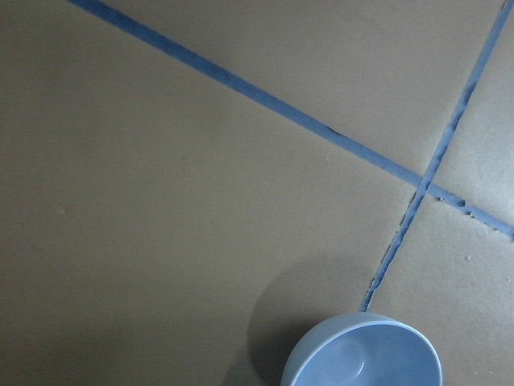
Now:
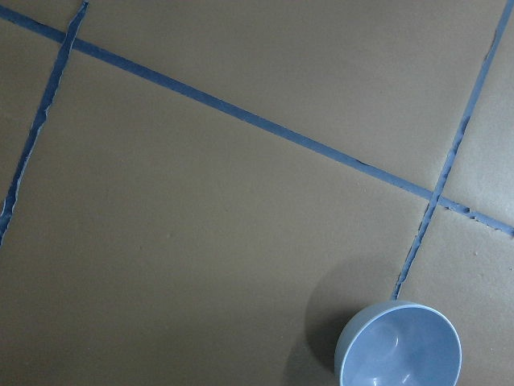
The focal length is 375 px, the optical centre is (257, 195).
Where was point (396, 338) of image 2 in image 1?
[362, 358]
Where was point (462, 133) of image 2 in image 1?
[464, 104]
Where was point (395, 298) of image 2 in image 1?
[364, 309]
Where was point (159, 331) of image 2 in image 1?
[47, 339]
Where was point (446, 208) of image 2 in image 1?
[437, 199]
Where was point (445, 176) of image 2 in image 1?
[438, 157]
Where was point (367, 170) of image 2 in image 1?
[341, 142]
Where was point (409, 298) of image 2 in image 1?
[382, 309]
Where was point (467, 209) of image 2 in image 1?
[462, 203]
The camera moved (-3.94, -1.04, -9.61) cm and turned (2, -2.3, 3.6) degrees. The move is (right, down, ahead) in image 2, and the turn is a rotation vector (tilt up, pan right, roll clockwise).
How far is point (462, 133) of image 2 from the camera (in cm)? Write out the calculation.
In image 1: (464, 104)
Lens distortion: small
Without the rotation = (464, 104) rotated by (-2, 2.3, -3.6) degrees = (476, 102)
Shift in y = 102 - 133 = -31 px
Pixels from centre = 102 - 195 = -93 px
Depth = (focal length * move down - pixels from centre * move ahead) / shift = (375 * (-1.04) - (-93) * (-9.61)) / (-31) = (-390 - 893.73) / (-31) = -1283.73 / (-31) = 41.4 cm
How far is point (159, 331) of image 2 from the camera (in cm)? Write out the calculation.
In image 1: (47, 339)
Lens distortion: small
Without the rotation = (47, 339) rotated by (-2, 2.3, -3.6) degrees = (73, 363)
Shift in x = 73 - 159 = -86 px
Pixels from centre = 73 - 257 = -184 px
Depth = (focal length * move right - pixels from centre * move ahead) / shift = (375 * (-3.94) - (-184) * (-9.61)) / (-86) = (-1477.5 - 1768.24) / (-86) = -3245.74 / (-86) = 37.7 cm
